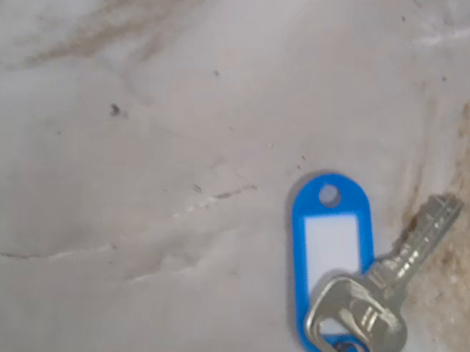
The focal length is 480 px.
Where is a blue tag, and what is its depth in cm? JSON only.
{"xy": [330, 214], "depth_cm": 13.5}
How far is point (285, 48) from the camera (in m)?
0.149
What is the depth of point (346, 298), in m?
0.129
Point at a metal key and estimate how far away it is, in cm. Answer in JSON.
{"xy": [363, 300], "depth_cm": 12.8}
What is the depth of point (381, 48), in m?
0.143
